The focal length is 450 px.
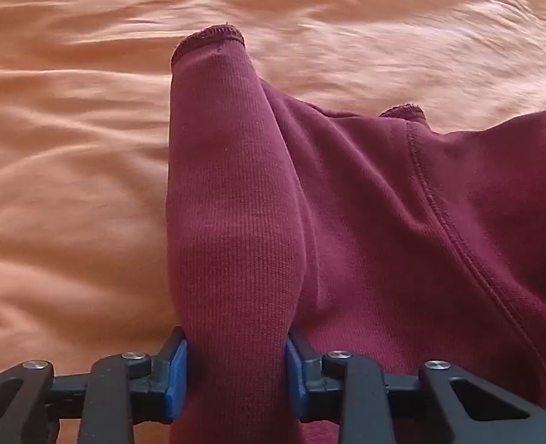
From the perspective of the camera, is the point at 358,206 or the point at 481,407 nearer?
the point at 481,407

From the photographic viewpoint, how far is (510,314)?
0.160 m

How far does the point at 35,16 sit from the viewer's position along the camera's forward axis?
0.292m

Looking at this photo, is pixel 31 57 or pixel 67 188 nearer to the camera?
pixel 67 188

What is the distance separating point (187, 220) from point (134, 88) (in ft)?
0.604

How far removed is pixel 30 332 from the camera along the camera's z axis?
0.719 feet

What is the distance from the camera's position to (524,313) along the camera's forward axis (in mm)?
160

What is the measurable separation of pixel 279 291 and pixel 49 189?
18.7cm

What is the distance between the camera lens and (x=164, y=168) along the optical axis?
0.899ft

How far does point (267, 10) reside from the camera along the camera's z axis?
35.9cm

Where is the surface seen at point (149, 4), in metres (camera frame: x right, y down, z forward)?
(-0.098, -0.177, 0.327)

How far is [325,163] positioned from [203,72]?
63 millimetres

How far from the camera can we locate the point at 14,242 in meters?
0.238

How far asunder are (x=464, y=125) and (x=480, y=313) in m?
0.251

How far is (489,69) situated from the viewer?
41.5 cm

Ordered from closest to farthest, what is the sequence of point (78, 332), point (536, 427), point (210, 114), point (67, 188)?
point (536, 427)
point (210, 114)
point (78, 332)
point (67, 188)

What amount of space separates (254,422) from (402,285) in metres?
0.077

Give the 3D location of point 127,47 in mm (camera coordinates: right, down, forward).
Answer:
(-107, -131, 308)

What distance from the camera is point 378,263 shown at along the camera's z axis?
0.169 meters

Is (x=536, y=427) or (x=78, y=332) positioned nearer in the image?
(x=536, y=427)

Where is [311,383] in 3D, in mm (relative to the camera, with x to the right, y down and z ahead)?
(10, 39, 103)

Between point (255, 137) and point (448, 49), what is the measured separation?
336mm

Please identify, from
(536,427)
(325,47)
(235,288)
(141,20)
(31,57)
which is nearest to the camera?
(536,427)
